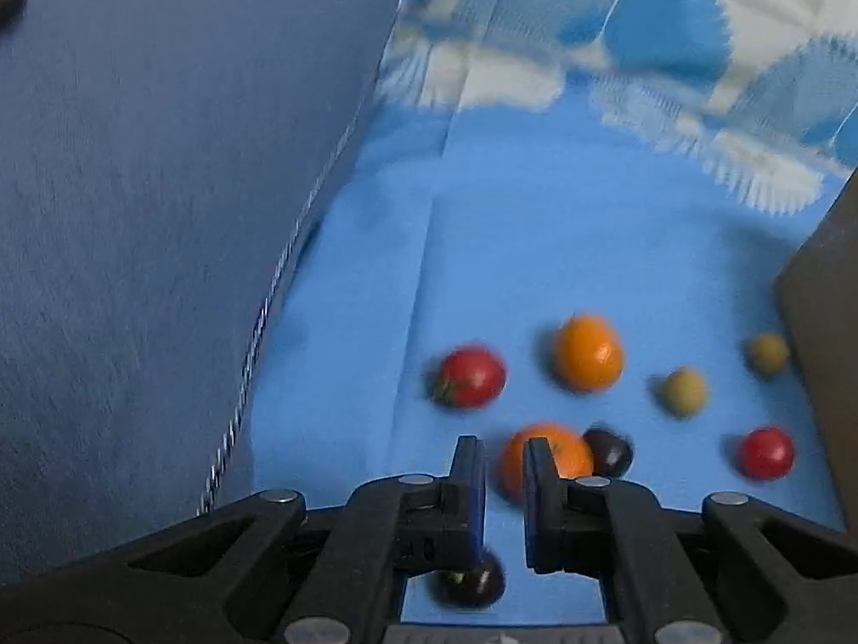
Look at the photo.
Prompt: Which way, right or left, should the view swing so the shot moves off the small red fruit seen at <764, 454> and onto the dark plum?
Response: left

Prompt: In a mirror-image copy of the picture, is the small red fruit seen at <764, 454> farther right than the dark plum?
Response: no

